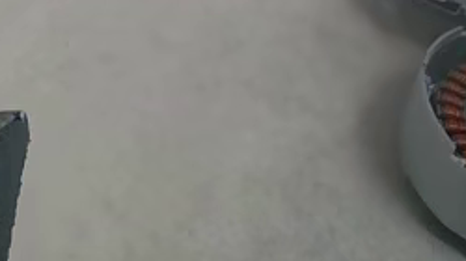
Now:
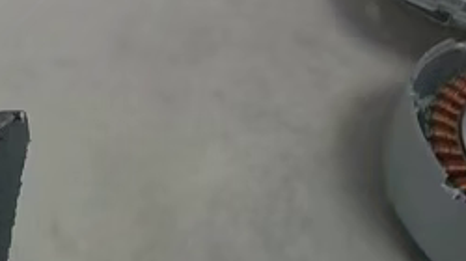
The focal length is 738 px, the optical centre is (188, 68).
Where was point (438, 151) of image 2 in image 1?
[448, 128]
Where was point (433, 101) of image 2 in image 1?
[443, 83]
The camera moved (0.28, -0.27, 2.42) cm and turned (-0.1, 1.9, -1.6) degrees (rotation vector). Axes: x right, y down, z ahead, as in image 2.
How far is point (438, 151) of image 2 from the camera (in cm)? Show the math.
Match in image 1: (448, 128)
Lens distortion: small
Without the rotation = (448, 128) rotated by (0.1, -1.9, 1.6) degrees = (419, 133)
Shift in x = 419 - 438 = -19 px
Pixels from centre = 419 - 188 = 231 px
Depth = (focal length * move right - pixels from centre * move ahead) / shift = (738 * 0.28 - 231 * 2.42) / (-19) = (206.64 - 559.02) / (-19) = -352.38 / (-19) = 18.5 cm
